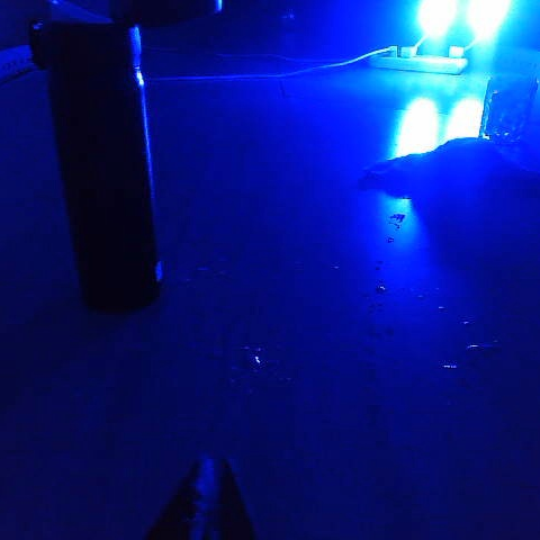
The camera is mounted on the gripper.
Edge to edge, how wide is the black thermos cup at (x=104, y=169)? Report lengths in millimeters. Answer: The width of the black thermos cup at (x=104, y=169) is 61 millimeters.
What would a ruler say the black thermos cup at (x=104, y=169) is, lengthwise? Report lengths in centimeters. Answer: Based on the photo, the length of the black thermos cup at (x=104, y=169) is estimated at 20.5 centimeters.
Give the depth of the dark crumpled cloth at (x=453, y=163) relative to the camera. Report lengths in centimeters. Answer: In camera coordinates, the dark crumpled cloth at (x=453, y=163) has a depth of 70.4 centimeters.
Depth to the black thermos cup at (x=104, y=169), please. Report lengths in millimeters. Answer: The range from the camera to the black thermos cup at (x=104, y=169) is 350 millimeters.
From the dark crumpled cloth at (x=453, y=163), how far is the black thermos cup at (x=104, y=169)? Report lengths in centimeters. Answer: From the dark crumpled cloth at (x=453, y=163) to the black thermos cup at (x=104, y=169) it is 52.1 centimeters.
